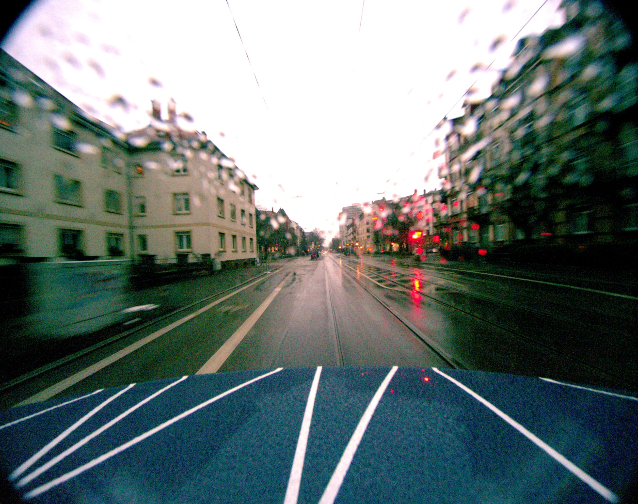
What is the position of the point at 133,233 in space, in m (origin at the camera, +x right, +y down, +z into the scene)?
(-14.54, -1.63, 17.39)

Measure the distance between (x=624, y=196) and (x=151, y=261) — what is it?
1042 inches

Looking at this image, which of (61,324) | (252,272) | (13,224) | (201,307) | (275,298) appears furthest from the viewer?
(252,272)

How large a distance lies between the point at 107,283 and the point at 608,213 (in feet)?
79.0

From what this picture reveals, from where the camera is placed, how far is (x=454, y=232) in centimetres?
2970

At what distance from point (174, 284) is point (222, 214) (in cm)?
879

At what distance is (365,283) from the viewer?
10.6 meters

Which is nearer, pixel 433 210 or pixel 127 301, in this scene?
pixel 127 301

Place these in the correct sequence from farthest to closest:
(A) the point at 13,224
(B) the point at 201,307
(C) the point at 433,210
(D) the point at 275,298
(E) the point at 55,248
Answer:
(C) the point at 433,210 → (E) the point at 55,248 → (A) the point at 13,224 → (D) the point at 275,298 → (B) the point at 201,307

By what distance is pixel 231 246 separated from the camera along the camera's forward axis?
21.4m

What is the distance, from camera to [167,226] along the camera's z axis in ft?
57.0

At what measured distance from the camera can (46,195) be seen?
473 inches

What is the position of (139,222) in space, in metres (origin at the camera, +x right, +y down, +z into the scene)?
(-14.06, -2.52, 17.44)

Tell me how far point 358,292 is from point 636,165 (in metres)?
17.9

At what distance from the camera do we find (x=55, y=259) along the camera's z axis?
1234 centimetres

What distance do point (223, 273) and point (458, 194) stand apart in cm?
2858

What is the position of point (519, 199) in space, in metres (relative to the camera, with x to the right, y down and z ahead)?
(13.76, -3.81, 15.50)

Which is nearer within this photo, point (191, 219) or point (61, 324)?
point (61, 324)

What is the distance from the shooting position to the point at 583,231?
14.8m

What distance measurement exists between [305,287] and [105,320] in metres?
6.92

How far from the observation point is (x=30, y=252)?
11.3 metres

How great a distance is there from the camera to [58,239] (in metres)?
12.4

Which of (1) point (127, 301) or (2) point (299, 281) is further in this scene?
(2) point (299, 281)
